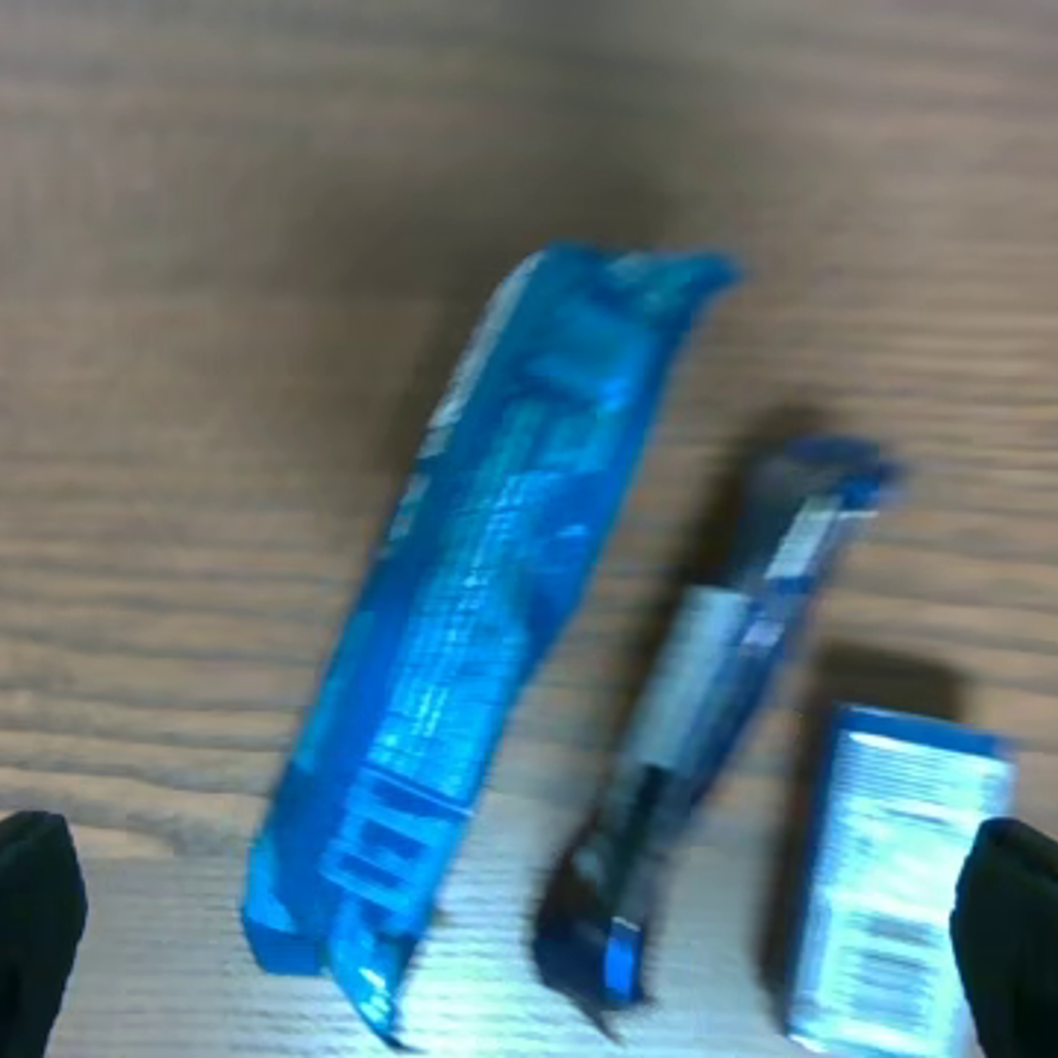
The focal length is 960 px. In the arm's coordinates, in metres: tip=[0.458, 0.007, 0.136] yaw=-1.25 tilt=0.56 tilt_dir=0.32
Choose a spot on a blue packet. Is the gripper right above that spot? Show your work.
Blue packet: pixel (556, 383)
Where the gripper would land: (503, 738)
Gap right in the image ≈ 0.010 m
Gap up in the image ≈ 0.076 m
Image right, in the arm's axes = (cos(yaw), sin(yaw)) = (cos(-1.25), sin(-1.25)) = (0.315, -0.949)
Image up, in the arm's axes = (-sin(yaw), cos(yaw)) = (0.949, 0.315)
Move = gap right × image right + gap up × image up = 0.010 × (0.315, -0.949) + 0.076 × (0.949, 0.315) = (0.075, 0.014) m
Goal = tip + move = (0.458, 0.007) + (0.075, 0.014) = (0.533, 0.021) m
Distance to move = √(0.075² + 0.014²) = 0.076 m
Lined up (within 0.02 m)? 0.076 ≥ 0.02, so no
